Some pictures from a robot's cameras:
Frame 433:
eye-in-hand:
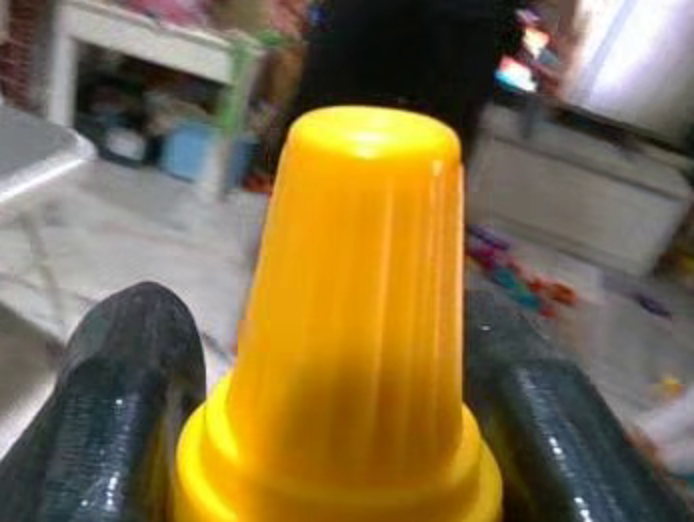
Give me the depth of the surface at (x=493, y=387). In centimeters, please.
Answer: 8 centimetres
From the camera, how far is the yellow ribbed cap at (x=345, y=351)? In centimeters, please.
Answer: 6 centimetres
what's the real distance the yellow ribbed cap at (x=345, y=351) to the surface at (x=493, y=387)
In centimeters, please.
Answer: 2 centimetres
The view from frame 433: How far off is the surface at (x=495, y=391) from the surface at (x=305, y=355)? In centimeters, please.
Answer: 2 centimetres
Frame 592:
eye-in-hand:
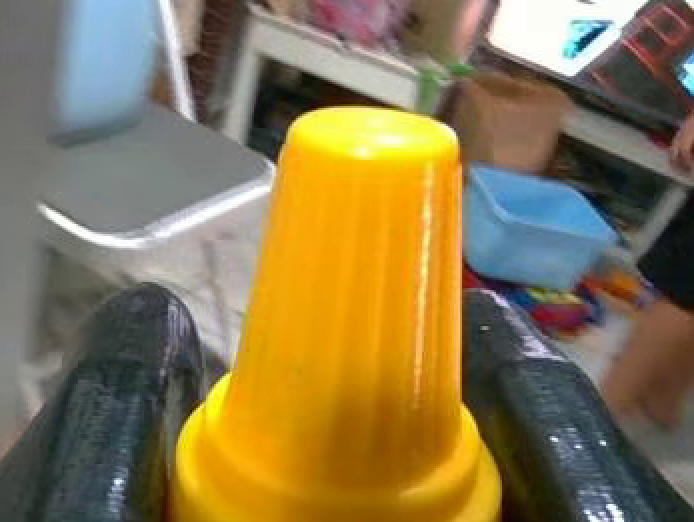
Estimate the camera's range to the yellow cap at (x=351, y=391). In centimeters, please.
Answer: 6 centimetres
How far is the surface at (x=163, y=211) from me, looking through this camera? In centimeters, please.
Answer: 92 centimetres
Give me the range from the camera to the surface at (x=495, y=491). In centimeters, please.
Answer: 7 centimetres
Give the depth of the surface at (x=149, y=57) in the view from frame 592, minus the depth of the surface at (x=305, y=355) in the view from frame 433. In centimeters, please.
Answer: 98 centimetres
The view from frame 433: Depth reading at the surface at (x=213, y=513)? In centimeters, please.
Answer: 6 centimetres
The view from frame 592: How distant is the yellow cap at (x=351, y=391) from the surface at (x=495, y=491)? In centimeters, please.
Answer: 2 centimetres
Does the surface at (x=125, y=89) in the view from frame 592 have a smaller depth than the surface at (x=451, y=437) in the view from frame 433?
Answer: No
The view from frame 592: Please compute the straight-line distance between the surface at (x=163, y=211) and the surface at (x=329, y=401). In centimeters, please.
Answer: 88 centimetres
